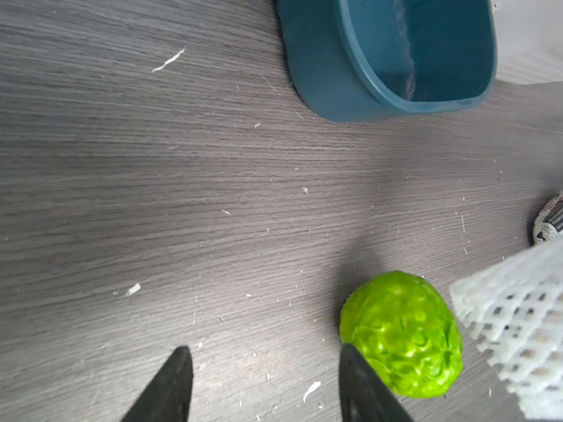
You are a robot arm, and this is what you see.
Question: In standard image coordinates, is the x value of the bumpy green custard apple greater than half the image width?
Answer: Yes

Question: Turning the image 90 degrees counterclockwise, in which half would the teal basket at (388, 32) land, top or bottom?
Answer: Top

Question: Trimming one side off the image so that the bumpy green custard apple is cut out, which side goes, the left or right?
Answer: Right

